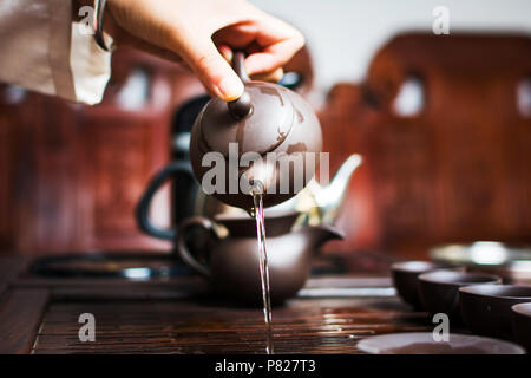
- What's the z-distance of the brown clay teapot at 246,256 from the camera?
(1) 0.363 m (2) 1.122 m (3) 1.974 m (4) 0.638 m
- 4
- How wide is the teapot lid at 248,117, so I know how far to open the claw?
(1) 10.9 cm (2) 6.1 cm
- 2
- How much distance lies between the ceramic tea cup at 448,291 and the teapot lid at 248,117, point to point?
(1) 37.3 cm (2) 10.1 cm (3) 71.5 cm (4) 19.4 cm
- 4
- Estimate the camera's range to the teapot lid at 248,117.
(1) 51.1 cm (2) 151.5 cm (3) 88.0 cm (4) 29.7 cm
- 1
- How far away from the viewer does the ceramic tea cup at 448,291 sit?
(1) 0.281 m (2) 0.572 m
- 2
